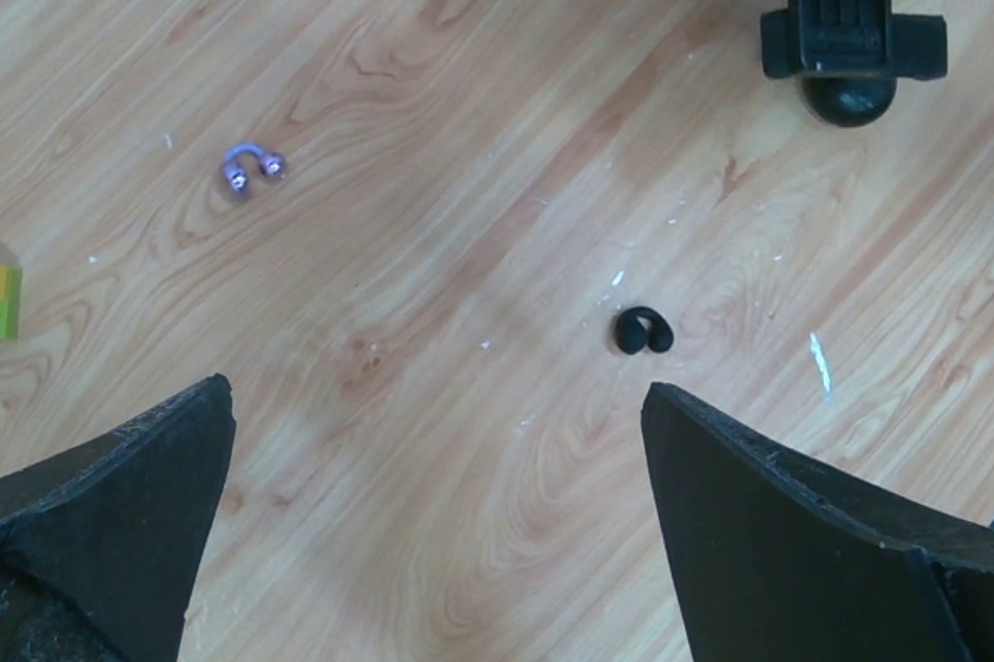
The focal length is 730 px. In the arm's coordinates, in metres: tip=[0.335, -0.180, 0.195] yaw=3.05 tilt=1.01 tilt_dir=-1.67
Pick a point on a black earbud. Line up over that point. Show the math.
Black earbud: pixel (640, 330)
Where the gripper would land: (430, 396)
Gap right in the picture ≈ 0.096 m
Gap up in the picture ≈ 0.031 m
Picture right, in the arm's axes = (cos(yaw), sin(yaw)) = (cos(3.05), sin(3.05)) = (-0.996, 0.091)
Picture up, in the arm's axes = (-sin(yaw), cos(yaw)) = (-0.091, -0.996)
Move = gap right · picture right + gap up · picture up = 0.096 · (-0.996, 0.091) + 0.031 · (-0.091, -0.996) = (-0.098, -0.022) m
Target = tip + move = (0.335, -0.180) + (-0.098, -0.022) = (0.237, -0.202) m
Length of the move = √((-0.098)² + (-0.022)²) = 0.100 m
Already lined up (within 0.02 m)? 0.100 ≥ 0.02, so no
